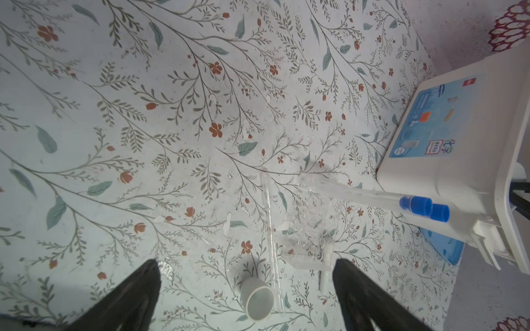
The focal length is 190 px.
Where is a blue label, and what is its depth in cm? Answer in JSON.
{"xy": [433, 127], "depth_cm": 33.3}
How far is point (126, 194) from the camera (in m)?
0.208
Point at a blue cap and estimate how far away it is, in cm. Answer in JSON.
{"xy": [418, 205], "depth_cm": 16.3}
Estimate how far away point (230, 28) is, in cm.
25.0
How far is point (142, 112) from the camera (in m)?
0.211
